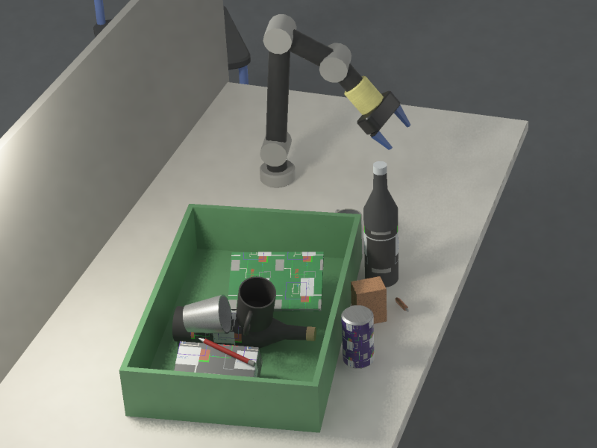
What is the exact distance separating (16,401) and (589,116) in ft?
8.85

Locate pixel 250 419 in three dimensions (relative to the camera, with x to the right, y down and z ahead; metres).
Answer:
(-0.096, 0.389, 3.045)

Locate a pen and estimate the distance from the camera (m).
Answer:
(228, 352), 3.100 m

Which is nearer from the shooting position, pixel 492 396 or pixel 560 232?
pixel 492 396

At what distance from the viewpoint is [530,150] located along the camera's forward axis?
198.96 inches

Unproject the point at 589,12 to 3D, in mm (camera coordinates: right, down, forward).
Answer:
(1117, -811, 5857)

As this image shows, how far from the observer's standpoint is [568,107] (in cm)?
527.5

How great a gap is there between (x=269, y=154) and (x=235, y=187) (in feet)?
0.42

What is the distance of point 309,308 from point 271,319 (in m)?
0.10

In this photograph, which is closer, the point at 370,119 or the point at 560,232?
the point at 370,119

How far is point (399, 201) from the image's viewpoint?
3704 mm

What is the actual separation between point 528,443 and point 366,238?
86.4 cm

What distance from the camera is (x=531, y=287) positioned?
14.549 feet

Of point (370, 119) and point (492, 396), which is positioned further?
point (492, 396)

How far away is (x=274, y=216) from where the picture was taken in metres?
3.48

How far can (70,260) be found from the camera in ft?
11.28

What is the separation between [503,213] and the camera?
15.598ft

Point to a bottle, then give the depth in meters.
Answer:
(380, 230), 3.331 meters

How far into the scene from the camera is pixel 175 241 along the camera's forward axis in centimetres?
339.4
